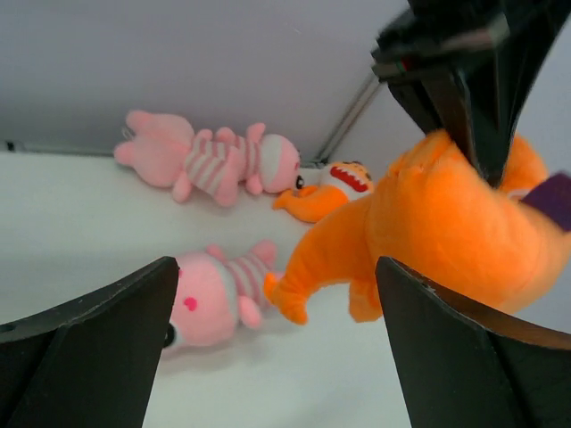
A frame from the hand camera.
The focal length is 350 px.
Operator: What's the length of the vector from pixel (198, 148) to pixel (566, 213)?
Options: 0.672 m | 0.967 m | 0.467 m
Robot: 0.467 m
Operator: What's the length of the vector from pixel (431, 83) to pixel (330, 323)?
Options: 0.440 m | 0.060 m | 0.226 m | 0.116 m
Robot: 0.440 m
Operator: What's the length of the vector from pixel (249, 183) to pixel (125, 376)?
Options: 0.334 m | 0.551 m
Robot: 0.551 m
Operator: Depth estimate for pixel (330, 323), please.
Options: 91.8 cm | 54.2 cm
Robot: 54.2 cm
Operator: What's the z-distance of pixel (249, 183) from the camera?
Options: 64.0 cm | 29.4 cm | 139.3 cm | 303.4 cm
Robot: 64.0 cm
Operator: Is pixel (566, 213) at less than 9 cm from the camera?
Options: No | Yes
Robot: No
